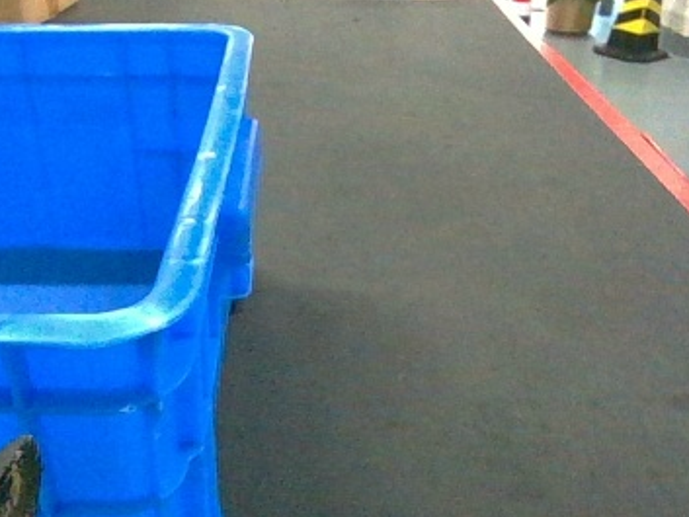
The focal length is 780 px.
[request] Please estimate how far the surface at <270, 434> lies from the surface at <71, 297>. (Unit: cm) Tell me briefly.
[reply] About 18.1 cm, straight-line.
[request] I want to know how far the surface at <106, 164> is from the camera. (Unit: cm) Tell me briefly.
[reply] Estimated at 51.8 cm.
[request] Which is further off, the surface at <662, 207> or the surface at <149, 114>? Answer in a sentence.
[reply] The surface at <662, 207> is the more distant one.
[request] Between the surface at <270, 434> and the surface at <71, 297>, how much farther out is the latter, in cm? Answer in a sentence.
[reply] That's about 8.7 cm.
[request] Compare the depth of the surface at <639, 506> and the surface at <65, 233>; which is closer to the camera? Answer in a sentence.
[reply] The closer one is the surface at <639, 506>.
